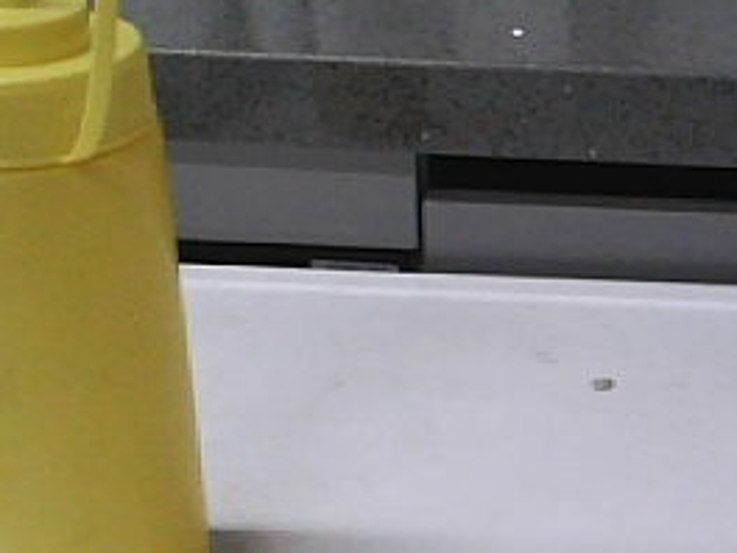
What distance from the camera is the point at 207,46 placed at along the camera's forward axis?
1.917 ft

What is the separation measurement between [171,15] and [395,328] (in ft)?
0.596

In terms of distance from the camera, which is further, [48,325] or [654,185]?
[654,185]

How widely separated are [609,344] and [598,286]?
5.2cm

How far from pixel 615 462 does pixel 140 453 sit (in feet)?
0.565

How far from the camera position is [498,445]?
0.474 metres

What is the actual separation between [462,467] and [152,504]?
126 millimetres

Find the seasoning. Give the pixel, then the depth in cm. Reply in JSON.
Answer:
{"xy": [46, 297], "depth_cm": 33.4}

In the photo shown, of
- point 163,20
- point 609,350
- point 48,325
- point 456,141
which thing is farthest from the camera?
point 163,20

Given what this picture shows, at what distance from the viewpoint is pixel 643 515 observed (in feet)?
1.414

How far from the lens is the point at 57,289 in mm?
335

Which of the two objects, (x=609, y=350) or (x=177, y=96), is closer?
(x=609, y=350)

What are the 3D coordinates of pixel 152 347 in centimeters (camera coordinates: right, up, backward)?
(-5.4, -1.8, -35.5)

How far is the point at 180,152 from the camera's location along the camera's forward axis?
1.999 ft

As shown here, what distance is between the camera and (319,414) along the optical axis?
49.9 cm

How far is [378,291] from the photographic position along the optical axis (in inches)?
23.06

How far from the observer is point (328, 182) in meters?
0.604

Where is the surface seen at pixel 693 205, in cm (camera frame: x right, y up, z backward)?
(13.9, 3.1, -58.1)
